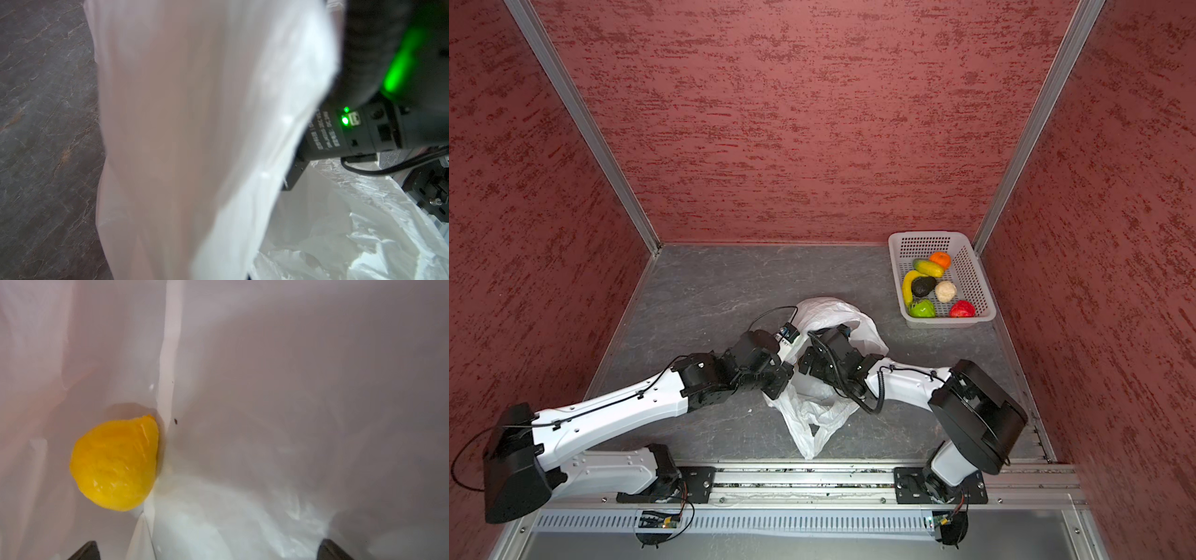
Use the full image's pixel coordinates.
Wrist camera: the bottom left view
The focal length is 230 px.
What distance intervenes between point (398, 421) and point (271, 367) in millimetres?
54

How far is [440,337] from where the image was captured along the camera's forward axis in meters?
0.08

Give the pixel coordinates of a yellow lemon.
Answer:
(114, 465)

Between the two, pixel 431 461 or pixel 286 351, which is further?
pixel 286 351

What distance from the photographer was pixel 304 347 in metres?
0.10

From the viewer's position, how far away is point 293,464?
0.364 ft

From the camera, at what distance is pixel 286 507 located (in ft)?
0.37

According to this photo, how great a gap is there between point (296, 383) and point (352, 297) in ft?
0.12

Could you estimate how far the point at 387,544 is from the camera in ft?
0.31

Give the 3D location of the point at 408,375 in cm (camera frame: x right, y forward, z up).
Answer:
(6.6, 8.7, 1.5)

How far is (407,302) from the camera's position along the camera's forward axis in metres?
0.09

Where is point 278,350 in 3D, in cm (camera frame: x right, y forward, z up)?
(2.5, 11.0, 3.1)

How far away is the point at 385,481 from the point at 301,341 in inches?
2.49

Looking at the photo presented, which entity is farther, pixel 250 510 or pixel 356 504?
pixel 250 510

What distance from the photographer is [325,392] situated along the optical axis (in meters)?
0.10

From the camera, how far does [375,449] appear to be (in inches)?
3.72

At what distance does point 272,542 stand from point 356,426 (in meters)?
0.07
